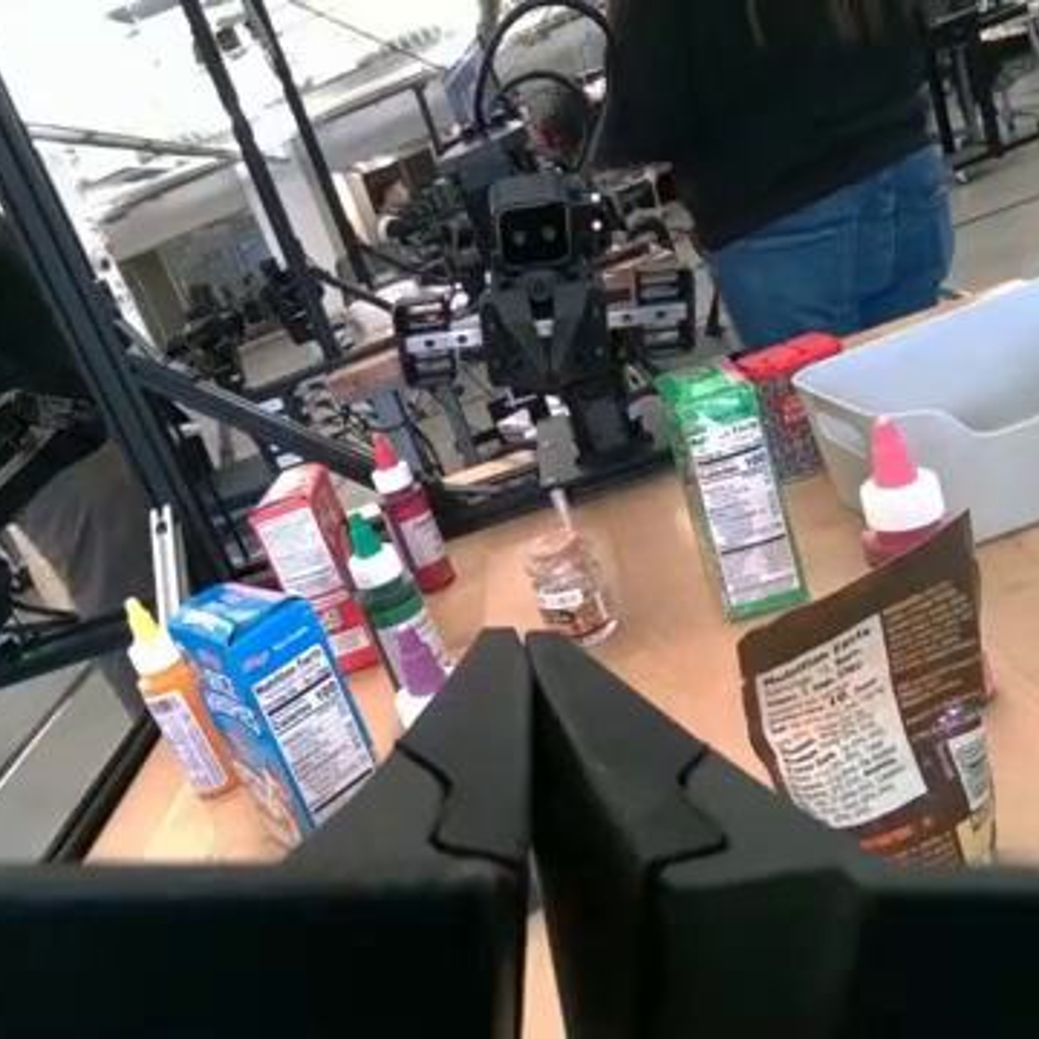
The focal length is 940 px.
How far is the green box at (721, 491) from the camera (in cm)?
44.9
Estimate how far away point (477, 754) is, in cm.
7.4
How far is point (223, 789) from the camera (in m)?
0.53
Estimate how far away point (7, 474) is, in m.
0.90
